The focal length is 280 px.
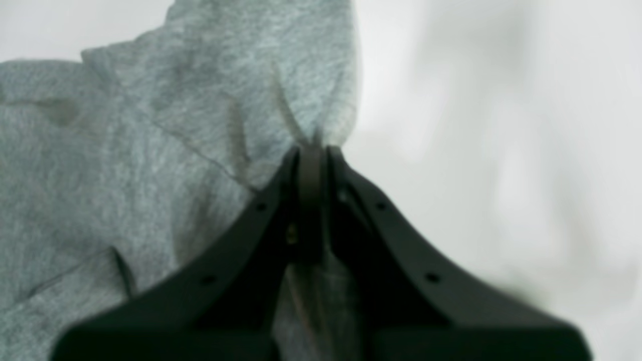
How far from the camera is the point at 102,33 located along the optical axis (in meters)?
0.15

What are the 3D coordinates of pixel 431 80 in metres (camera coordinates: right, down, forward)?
(0.044, -0.040, 0.109)

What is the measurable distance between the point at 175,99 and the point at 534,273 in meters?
0.16

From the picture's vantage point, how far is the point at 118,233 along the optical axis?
125 mm

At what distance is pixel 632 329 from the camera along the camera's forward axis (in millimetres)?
92

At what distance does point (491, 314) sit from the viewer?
50 mm

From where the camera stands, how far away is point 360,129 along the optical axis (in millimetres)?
114

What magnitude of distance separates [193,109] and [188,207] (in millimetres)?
44

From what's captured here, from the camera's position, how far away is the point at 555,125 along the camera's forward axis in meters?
0.10

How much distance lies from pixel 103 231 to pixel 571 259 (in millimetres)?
192

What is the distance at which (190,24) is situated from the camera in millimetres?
126

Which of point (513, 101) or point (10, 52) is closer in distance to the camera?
point (513, 101)

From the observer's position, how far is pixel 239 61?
124 mm

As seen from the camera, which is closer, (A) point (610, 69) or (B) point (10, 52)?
(A) point (610, 69)

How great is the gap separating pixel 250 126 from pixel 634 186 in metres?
0.14

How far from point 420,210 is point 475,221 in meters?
0.02

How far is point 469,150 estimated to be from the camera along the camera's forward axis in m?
0.10

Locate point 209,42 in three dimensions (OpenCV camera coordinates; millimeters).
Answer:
(-51, -63, 125)

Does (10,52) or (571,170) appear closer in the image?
(571,170)

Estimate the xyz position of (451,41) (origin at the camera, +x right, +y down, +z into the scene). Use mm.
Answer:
(51, -55, 107)

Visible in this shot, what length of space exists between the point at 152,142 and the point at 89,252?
0.06m
